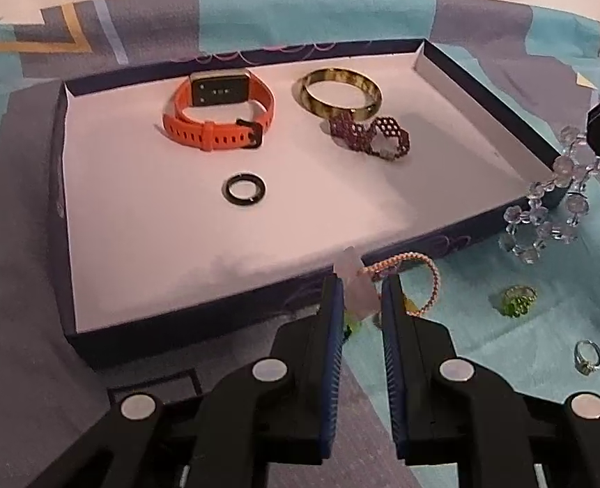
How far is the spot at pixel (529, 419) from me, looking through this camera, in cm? 7.1
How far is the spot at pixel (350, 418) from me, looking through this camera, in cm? 16.8
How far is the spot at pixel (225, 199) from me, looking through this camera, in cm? 23.3
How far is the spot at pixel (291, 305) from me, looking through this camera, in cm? 18.9
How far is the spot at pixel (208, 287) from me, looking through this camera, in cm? 19.9
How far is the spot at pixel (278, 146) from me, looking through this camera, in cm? 26.5
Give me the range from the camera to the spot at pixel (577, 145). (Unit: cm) 15.2
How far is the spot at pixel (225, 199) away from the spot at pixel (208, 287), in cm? 5.6
